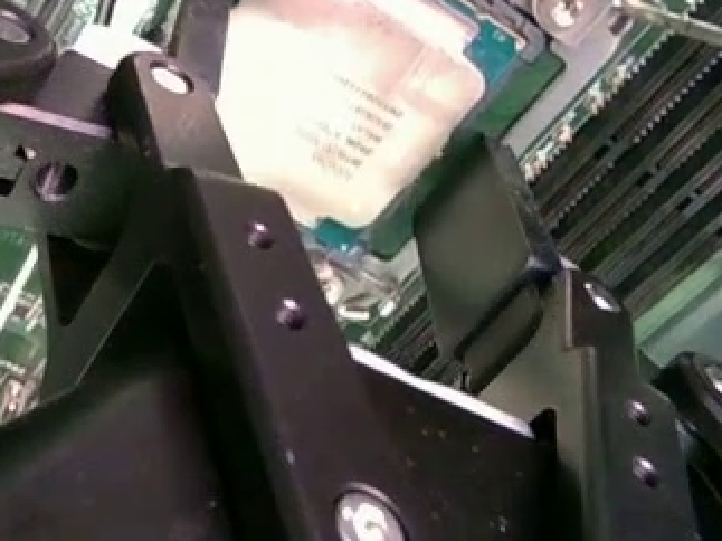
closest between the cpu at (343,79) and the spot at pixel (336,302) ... the cpu at (343,79)
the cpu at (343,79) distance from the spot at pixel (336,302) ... 2 inches
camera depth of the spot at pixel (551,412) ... 4 inches
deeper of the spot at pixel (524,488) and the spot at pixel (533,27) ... the spot at pixel (533,27)
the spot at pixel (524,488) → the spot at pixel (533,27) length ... 3 inches
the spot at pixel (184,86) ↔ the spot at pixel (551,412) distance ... 2 inches
